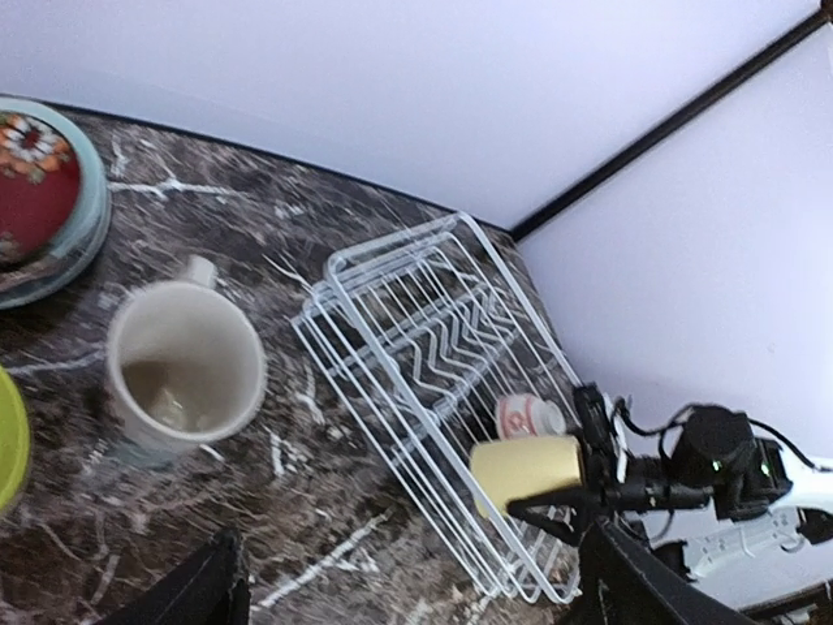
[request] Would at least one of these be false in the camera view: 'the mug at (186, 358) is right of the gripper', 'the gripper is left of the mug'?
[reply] yes
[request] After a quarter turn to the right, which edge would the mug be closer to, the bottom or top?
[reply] top
